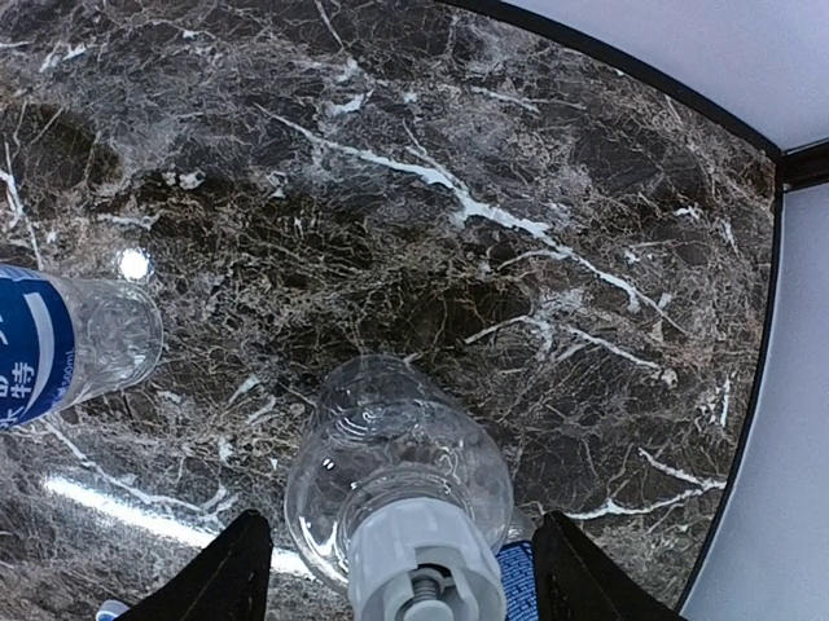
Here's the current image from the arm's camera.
(1) Sideways and up-down adjustment to point the claw at the bottle at (79, 339)? Tell me briefly.
Solution: 5.2 inches to the left and 0.5 inches up to line up with the bottle at (79, 339).
(2) how far forward must the claw go to be level with the bottle at (79, 339)
Tell me briefly.
Solution: It's 2.6 inches.
(3) depth of the white cap at (421, 540)
Tell me briefly.
Solution: The camera is 3.3 inches from the white cap at (421, 540).
